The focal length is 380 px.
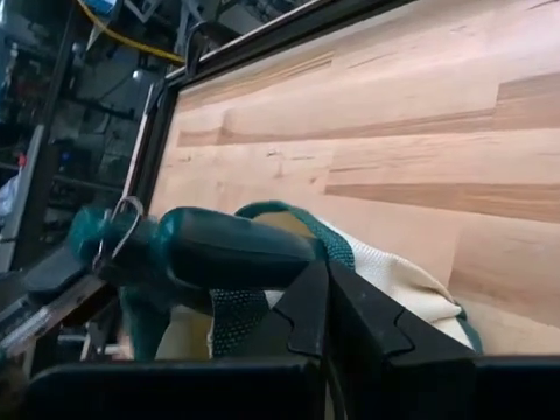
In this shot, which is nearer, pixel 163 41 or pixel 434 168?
pixel 434 168

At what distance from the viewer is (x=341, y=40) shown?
30.9 cm

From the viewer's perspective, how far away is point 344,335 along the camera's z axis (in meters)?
0.08

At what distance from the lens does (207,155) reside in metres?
0.48

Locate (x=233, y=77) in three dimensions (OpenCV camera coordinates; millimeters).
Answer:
(-55, -161, 461)

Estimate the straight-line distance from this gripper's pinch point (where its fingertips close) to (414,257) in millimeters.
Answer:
123

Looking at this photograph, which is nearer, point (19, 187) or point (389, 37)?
point (389, 37)

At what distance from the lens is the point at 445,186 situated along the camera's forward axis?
0.21m

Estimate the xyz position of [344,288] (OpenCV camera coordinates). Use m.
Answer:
(0.014, 0.018, 0.084)

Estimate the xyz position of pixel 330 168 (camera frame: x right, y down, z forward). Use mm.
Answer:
(39, -32, 288)

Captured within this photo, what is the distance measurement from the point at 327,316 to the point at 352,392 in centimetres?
1.8

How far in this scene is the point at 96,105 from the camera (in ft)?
12.21

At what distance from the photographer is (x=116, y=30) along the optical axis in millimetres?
2066

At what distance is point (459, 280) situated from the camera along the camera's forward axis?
190 millimetres

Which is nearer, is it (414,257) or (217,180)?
(414,257)

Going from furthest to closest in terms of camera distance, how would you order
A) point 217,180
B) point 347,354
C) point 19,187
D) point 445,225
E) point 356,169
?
point 19,187 > point 217,180 > point 356,169 > point 445,225 > point 347,354

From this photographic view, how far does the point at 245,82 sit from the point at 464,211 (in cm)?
31.3

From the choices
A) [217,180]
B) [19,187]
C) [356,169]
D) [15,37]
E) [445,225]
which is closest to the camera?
[445,225]

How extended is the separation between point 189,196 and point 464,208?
366 millimetres

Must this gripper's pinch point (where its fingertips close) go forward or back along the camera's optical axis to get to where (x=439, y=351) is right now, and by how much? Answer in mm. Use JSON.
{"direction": "back", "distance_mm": 51}

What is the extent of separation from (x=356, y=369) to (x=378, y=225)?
0.572ft

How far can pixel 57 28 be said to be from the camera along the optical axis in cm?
337.8

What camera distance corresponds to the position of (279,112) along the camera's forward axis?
0.36 meters

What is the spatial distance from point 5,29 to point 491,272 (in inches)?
162.98

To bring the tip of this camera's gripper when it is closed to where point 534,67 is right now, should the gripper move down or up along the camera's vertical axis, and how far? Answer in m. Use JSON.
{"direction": "up", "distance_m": 0.090}

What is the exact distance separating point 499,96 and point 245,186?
24.6cm

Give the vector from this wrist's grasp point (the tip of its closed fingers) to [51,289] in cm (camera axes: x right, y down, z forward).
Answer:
(-11.2, 1.5, 5.4)
